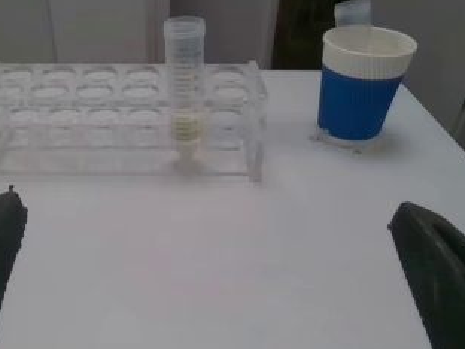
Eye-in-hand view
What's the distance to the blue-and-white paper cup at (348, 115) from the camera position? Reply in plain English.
The depth of the blue-and-white paper cup at (348, 115) is 17.2 in.

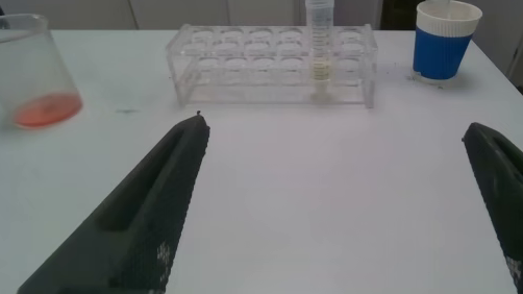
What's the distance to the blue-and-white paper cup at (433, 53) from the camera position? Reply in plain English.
The depth of the blue-and-white paper cup at (433, 53) is 16.9 in.

